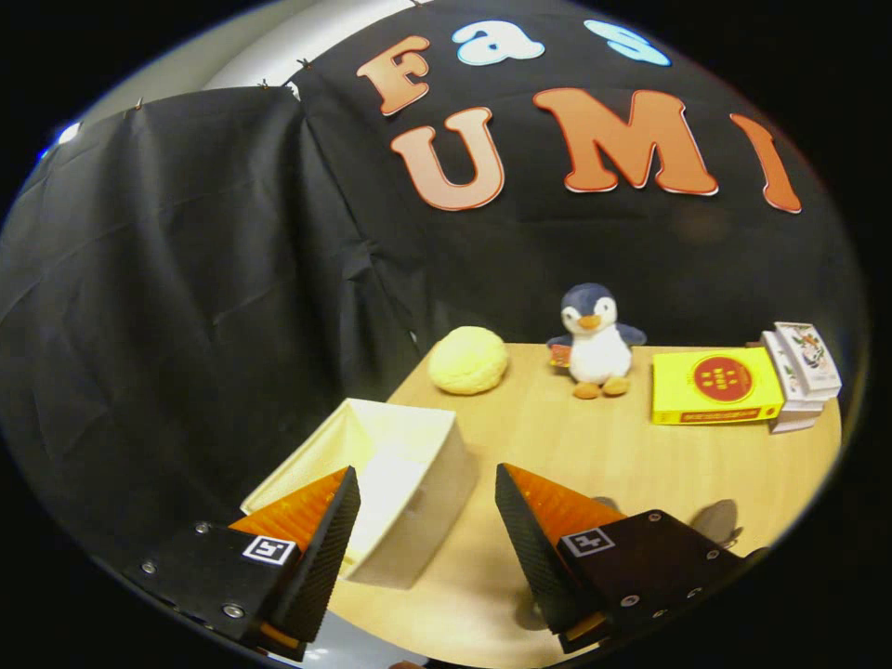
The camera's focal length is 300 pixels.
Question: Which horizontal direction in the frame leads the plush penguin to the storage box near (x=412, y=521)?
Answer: left

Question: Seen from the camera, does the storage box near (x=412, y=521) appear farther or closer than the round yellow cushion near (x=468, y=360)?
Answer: closer

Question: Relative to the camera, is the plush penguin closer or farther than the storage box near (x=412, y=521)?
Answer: farther

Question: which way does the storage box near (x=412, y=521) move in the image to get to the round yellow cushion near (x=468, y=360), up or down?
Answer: up

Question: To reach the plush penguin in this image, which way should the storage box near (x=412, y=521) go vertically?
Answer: up

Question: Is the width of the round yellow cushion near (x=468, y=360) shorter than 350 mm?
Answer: Yes

